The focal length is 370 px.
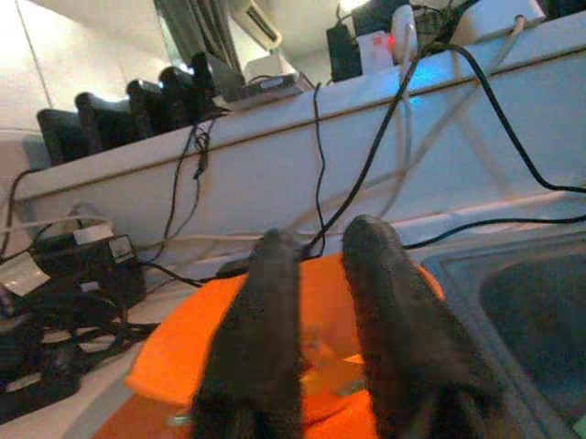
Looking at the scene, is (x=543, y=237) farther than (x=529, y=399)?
Yes

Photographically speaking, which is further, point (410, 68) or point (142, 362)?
point (410, 68)

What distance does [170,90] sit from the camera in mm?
581

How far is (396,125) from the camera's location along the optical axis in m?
0.461

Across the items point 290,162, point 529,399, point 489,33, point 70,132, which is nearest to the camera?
point 529,399

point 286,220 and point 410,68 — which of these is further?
point 286,220

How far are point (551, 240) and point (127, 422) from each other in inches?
17.32

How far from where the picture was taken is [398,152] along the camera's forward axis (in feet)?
1.532

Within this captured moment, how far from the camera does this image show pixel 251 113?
0.497 m

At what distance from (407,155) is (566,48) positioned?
202 millimetres

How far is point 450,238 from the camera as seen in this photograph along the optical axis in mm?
482

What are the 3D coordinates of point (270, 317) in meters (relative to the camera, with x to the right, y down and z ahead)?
(-0.004, 0.017, 0.065)

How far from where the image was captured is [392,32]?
1.575 ft

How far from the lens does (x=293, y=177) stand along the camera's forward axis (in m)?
0.505

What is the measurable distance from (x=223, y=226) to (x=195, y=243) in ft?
0.181

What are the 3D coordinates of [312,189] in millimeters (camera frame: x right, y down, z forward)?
(22, -44, 500)

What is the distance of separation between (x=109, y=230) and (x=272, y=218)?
0.240 meters

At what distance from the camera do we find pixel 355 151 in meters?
0.480

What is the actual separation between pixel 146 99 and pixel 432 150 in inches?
17.86

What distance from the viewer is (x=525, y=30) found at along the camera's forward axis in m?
0.412

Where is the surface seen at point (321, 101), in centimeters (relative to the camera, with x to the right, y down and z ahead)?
(3.3, -15.5, 47.5)

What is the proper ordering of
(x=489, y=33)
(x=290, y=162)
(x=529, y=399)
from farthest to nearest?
1. (x=290, y=162)
2. (x=489, y=33)
3. (x=529, y=399)

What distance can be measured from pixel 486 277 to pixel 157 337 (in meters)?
0.309
